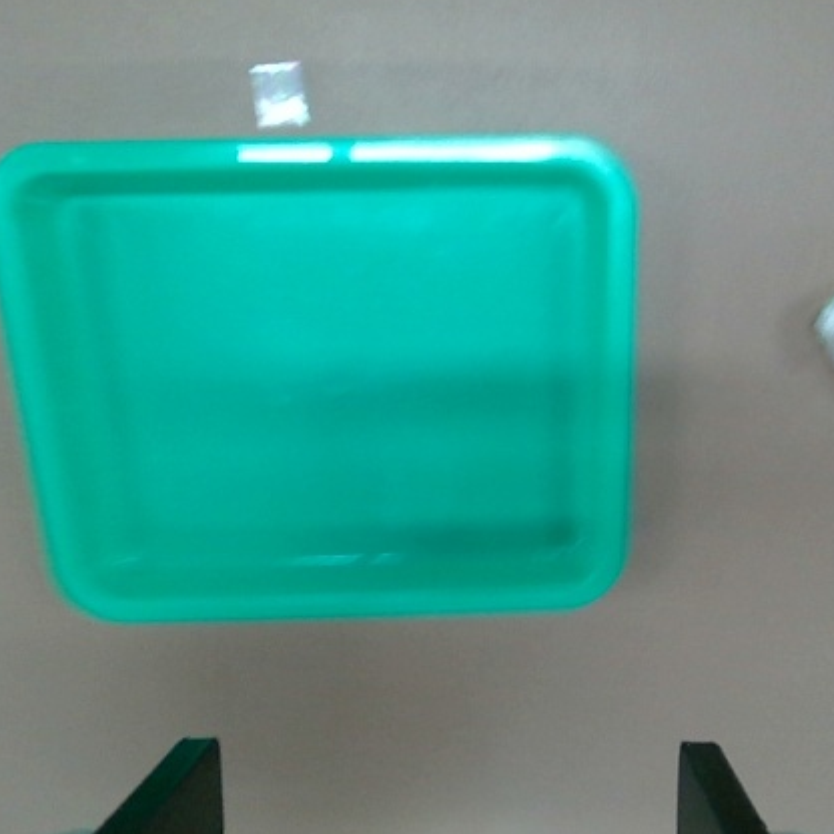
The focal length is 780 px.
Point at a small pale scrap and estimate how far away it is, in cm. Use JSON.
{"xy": [279, 95], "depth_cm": 40.4}
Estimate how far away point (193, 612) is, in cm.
46.0
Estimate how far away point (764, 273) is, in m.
0.44
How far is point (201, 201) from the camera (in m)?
0.42
